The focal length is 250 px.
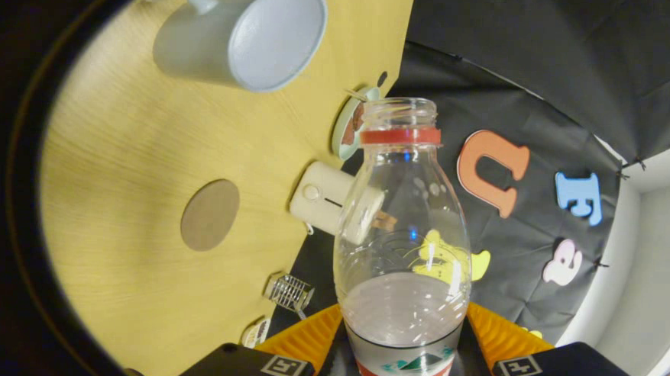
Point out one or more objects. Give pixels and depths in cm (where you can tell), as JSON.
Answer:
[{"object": "cup", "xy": [244, 33]}, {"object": "desk", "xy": [129, 146]}, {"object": "coaster", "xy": [210, 214], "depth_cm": 32.1}, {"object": "bottle", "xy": [402, 253], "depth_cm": 8.6}]

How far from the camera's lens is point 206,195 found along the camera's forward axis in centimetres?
30.2

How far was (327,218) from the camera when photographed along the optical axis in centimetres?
48.1

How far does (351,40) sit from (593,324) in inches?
93.40

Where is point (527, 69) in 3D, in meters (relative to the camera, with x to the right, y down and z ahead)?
(0.747, -0.606, 0.704)

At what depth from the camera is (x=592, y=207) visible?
74.5cm

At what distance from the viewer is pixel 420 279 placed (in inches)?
3.25

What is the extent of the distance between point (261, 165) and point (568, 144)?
1265 millimetres

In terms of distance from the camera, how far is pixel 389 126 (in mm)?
94

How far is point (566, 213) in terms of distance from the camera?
754mm

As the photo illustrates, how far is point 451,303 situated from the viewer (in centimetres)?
8.2

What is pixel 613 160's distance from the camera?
0.74 meters

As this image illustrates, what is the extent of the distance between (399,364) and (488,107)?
41.11 inches

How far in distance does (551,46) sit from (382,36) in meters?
0.74

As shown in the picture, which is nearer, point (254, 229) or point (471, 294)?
point (254, 229)

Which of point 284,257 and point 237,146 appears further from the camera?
point 284,257

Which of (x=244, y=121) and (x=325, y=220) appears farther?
(x=325, y=220)

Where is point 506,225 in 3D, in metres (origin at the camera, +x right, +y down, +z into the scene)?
(0.629, 0.158, 0.765)
